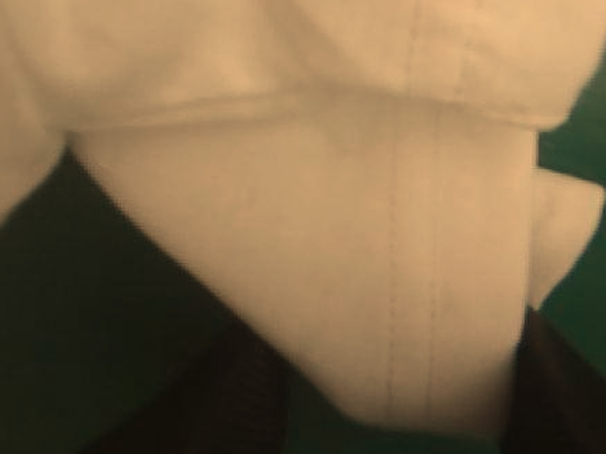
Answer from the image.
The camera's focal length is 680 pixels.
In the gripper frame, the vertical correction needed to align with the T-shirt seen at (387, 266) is 26 mm up.
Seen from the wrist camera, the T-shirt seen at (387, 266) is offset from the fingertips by 1 mm left.
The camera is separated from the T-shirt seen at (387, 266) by 98 mm.
